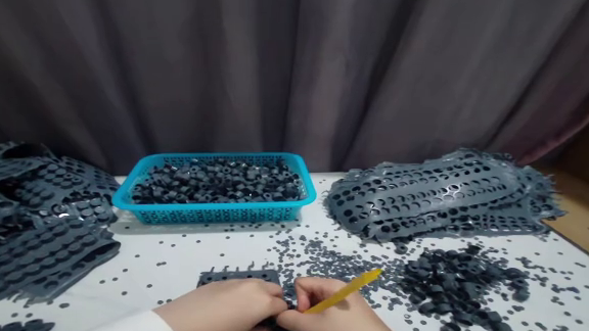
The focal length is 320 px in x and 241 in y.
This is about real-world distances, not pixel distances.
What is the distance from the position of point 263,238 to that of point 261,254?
0.126 feet

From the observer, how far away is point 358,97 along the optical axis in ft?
1.83

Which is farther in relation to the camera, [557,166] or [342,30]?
[557,166]

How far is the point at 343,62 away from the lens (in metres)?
0.50

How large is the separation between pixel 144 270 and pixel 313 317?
22.9 cm

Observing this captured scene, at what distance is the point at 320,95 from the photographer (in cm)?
53.2

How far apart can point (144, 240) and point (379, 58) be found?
0.50 m

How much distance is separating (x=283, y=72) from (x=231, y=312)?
0.42 metres

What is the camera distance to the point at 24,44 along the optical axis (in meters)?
0.44

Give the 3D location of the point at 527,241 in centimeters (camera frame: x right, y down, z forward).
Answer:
(32.9, 14.6, 46.0)

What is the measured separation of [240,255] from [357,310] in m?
0.19

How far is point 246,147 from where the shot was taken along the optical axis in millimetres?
581

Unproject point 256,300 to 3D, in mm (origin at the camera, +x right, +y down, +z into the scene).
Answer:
(-30, 143, 232)

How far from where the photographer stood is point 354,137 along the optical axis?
2.020 ft

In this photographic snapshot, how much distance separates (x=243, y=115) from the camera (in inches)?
21.42

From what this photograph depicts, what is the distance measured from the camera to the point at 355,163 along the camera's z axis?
66.1 centimetres

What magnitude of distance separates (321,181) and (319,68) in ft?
0.82

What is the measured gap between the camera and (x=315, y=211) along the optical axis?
50.3cm

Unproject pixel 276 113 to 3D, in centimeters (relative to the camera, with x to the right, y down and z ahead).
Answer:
(-3.1, -10.6, 53.6)
